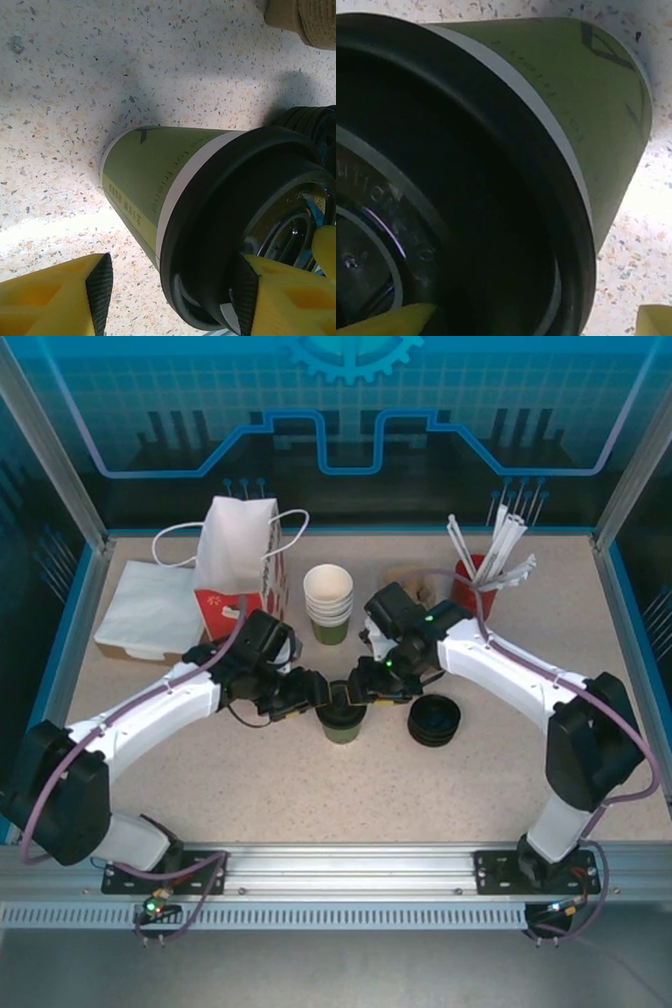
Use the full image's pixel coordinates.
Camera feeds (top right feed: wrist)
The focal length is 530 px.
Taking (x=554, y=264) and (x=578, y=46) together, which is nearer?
(x=554, y=264)

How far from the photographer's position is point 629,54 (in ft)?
0.583

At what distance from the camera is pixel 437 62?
0.285 ft

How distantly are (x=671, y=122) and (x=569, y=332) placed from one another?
4.32 inches

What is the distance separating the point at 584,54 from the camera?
13.8cm

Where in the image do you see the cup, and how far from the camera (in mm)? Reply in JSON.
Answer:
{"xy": [556, 95], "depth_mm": 106}

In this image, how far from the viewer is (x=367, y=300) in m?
0.105

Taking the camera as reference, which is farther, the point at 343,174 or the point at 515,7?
the point at 515,7

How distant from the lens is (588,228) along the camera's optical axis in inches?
3.70

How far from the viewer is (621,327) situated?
0.230 m

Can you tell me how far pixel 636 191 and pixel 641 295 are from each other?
0.047m

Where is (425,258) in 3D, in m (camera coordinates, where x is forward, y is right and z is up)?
(0.088, -0.013, -0.015)

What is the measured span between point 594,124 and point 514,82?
0.095 ft

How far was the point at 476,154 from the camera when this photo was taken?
8.7 centimetres

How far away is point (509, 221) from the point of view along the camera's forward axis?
0.289 ft

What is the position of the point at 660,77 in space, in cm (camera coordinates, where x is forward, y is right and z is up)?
(18.1, 5.5, 3.2)

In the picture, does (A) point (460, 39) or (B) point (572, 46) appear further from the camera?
(B) point (572, 46)

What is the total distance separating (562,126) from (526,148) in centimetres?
1.6
